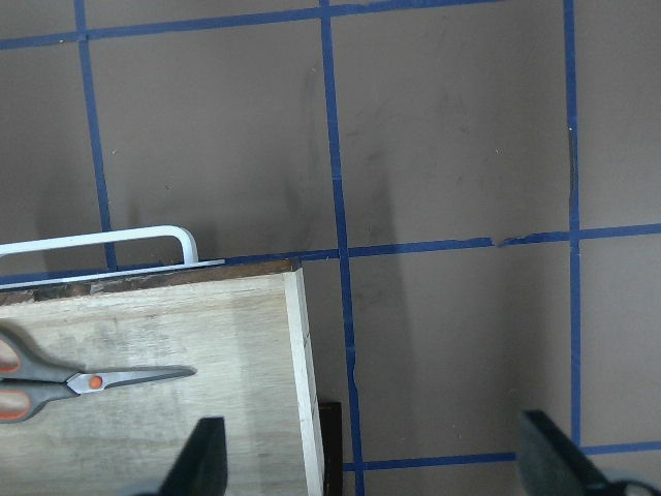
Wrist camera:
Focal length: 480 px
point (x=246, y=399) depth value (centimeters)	39.9
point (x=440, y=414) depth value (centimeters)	52.2
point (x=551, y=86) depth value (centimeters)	47.8
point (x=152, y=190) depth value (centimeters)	49.7
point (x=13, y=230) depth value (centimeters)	50.4
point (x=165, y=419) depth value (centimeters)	40.2
